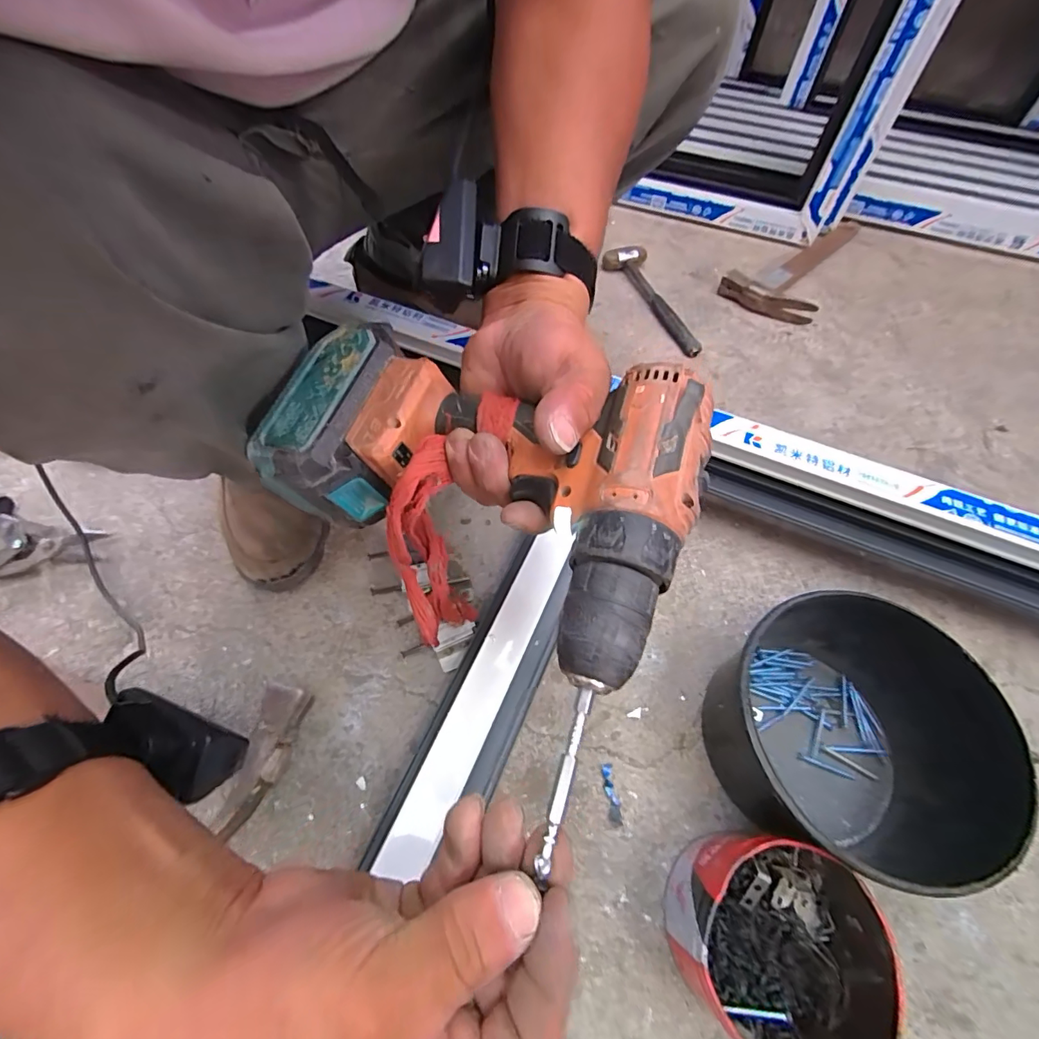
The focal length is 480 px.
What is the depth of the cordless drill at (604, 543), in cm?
25.3
